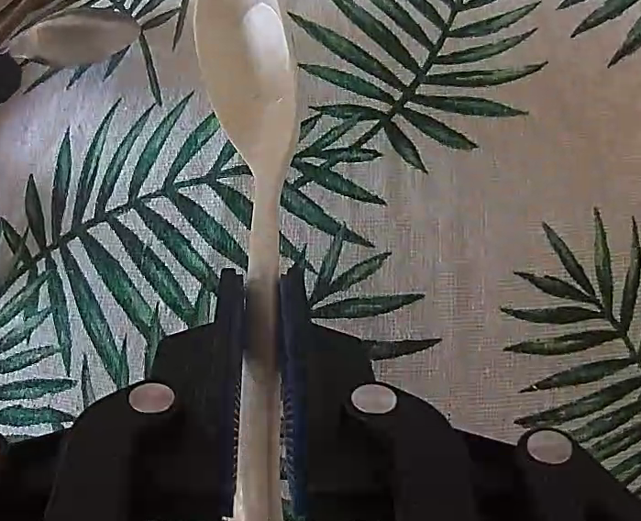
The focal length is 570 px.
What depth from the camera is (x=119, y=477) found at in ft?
0.22

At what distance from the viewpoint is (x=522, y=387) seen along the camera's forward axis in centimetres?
13.4

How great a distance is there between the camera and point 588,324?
13.5 centimetres

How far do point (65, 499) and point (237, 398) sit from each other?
0.03 meters

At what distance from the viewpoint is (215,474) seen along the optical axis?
74 millimetres

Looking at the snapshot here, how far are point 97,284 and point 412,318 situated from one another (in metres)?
0.09

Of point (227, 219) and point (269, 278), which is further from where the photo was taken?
point (227, 219)

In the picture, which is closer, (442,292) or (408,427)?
(408,427)

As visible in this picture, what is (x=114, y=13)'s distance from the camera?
0.19 metres

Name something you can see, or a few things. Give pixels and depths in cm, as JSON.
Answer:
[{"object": "table", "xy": [585, 100], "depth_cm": 14.9}, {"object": "white spoon", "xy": [250, 72], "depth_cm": 14.3}]

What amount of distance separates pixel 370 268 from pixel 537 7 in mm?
99

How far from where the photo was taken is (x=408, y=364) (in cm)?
14.1

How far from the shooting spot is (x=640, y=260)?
0.14m

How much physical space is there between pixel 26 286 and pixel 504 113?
0.16 metres

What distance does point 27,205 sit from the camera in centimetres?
17.3

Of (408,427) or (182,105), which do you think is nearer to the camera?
(408,427)

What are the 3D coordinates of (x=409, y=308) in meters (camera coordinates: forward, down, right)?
(0.144, 0.013, 0.023)

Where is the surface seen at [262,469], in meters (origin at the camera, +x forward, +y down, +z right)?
(0.108, 0.042, -0.011)
